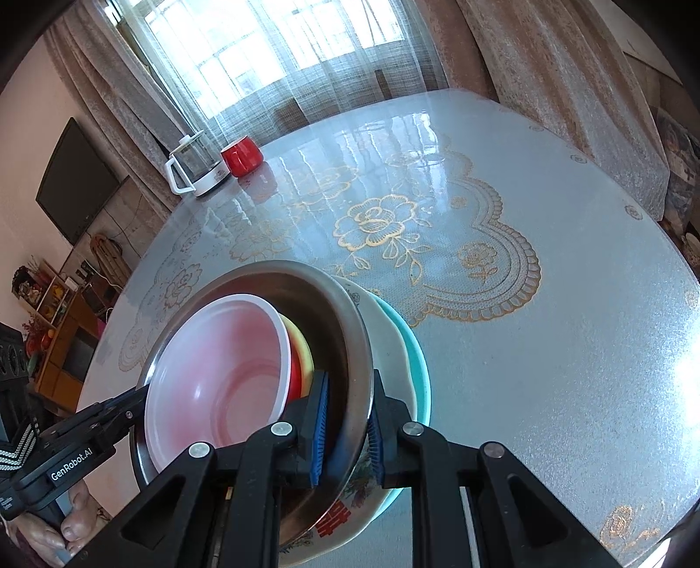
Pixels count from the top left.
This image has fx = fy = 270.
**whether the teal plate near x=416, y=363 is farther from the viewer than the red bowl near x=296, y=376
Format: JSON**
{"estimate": true}

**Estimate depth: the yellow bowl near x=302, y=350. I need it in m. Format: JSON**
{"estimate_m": 0.118}

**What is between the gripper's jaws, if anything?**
The rim of the large metal bowl is between the jaws.

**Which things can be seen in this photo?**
Bowls, plates, table, glass kettle, red cup, curtains, TV, gripper

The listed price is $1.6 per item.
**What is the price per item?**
$1.6

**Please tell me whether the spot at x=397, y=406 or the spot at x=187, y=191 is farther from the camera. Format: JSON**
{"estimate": "spot at x=187, y=191"}

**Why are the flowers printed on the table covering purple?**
They're gold, not purple.

